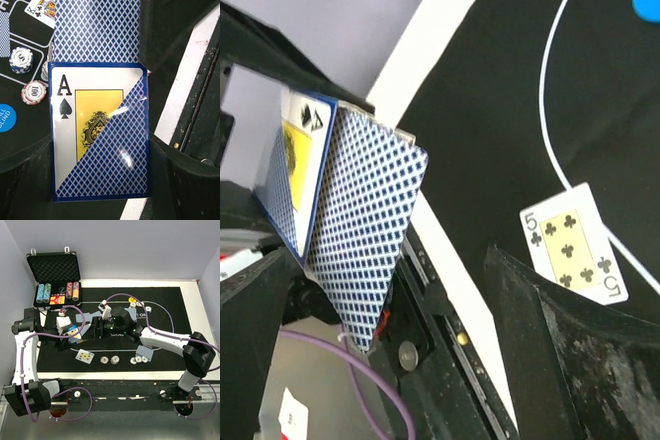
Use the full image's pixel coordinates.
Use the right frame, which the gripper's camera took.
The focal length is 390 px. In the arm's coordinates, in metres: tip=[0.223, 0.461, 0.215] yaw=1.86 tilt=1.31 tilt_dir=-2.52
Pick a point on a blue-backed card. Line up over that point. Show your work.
Blue-backed card: at (365, 215)
Spot straight below the gripper: (386, 258)
Gap right in the image ≈ 0.021 m (measured parallel to the ground, though from here the point appears left of the landing spot)
Gap up in the image ≈ 0.008 m
Image right, in the arm's axes = (cos(yaw), sin(yaw)) = (cos(1.86), sin(1.86)) = (-0.285, 0.958)
Image up, in the arm's axes = (-sin(yaw), cos(yaw)) = (-0.958, -0.285)
Move = gap right × image right + gap up × image up = 0.021 × (-0.285, 0.958) + 0.008 × (-0.958, -0.285) = (-0.014, 0.018) m
Target = tip + move = (0.223, 0.461) + (-0.014, 0.018) = (0.209, 0.479) m
Distance to move = √((-0.014)² + 0.018²) = 0.023 m
Lined up before the move (within 0.02 m)? 0.023 ≥ 0.02, so no
